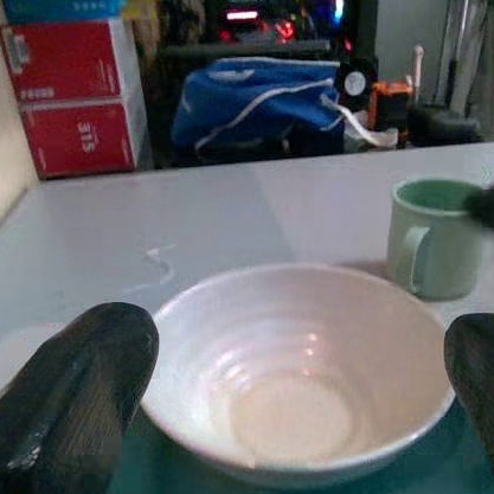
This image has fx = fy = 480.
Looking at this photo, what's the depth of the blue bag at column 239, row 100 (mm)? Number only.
776
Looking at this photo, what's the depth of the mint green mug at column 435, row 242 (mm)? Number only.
357
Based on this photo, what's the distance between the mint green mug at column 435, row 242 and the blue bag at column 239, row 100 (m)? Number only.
0.522
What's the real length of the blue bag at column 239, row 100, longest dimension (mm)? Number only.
270
